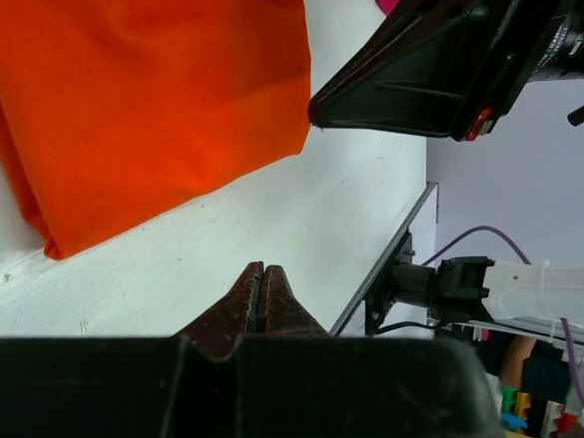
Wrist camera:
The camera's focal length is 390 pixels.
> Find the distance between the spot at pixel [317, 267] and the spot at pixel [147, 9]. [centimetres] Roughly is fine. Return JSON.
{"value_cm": 28}
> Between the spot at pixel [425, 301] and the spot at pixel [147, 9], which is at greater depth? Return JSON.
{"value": "spot at pixel [425, 301]"}
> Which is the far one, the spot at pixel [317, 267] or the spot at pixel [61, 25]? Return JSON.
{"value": "spot at pixel [317, 267]"}
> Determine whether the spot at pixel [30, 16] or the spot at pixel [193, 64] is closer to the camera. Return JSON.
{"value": "spot at pixel [30, 16]"}
